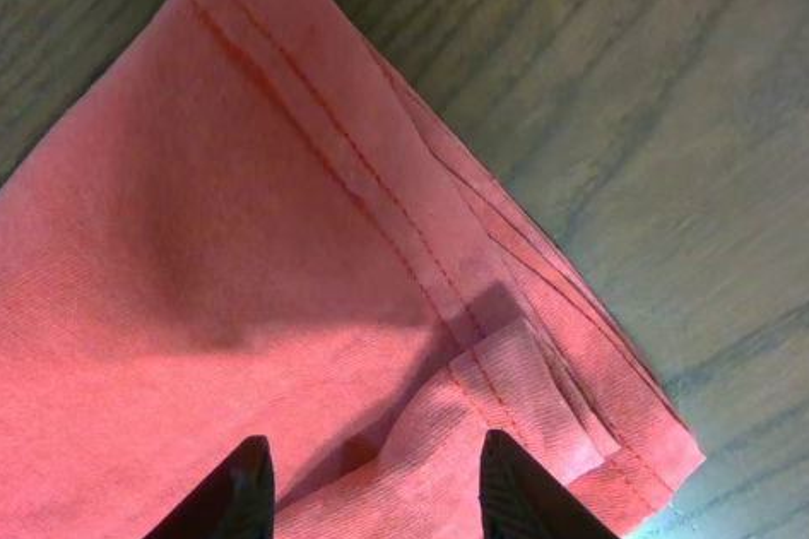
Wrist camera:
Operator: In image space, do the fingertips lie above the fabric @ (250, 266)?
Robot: no
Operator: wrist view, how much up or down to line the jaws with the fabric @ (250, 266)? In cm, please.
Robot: up: 2.2cm
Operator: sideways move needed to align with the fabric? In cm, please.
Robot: left: 2.7cm
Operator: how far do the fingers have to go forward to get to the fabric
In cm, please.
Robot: 3.9cm
